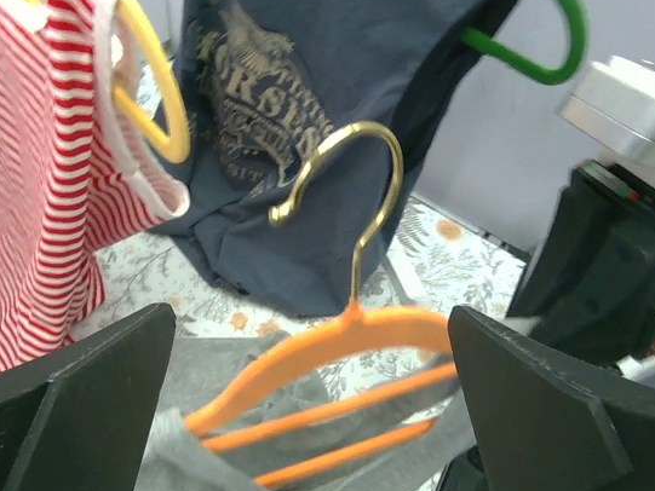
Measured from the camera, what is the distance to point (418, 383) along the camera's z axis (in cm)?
24.0

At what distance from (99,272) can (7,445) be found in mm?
515

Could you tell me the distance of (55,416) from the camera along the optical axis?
8.2 cm

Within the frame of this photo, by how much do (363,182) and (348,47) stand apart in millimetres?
124

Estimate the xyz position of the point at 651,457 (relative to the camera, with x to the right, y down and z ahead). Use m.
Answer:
(0.042, 0.027, 0.061)

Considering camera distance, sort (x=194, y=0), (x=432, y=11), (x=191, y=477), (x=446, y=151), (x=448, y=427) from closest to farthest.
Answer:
1. (x=191, y=477)
2. (x=448, y=427)
3. (x=432, y=11)
4. (x=194, y=0)
5. (x=446, y=151)

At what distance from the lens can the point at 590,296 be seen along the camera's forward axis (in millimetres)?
230

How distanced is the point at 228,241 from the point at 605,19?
499 millimetres

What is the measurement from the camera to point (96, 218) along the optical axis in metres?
0.34

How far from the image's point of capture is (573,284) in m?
0.24

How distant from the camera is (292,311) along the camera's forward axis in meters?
0.56

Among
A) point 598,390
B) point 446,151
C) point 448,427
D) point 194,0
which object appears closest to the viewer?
point 598,390

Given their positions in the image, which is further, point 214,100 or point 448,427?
point 214,100

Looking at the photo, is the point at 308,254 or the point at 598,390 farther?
the point at 308,254

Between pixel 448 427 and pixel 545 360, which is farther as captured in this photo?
pixel 448 427

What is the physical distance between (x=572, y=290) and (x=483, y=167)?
520 mm

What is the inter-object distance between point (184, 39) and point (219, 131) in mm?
121

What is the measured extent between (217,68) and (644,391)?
21.01 inches

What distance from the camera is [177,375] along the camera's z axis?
18.83 inches

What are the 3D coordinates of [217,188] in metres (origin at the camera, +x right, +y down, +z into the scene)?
(-0.144, -0.075, 0.620)

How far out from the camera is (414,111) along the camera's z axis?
43.1 centimetres

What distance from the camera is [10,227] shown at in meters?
0.39

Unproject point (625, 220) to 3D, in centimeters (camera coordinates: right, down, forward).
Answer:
(13.2, -1.1, 21.3)
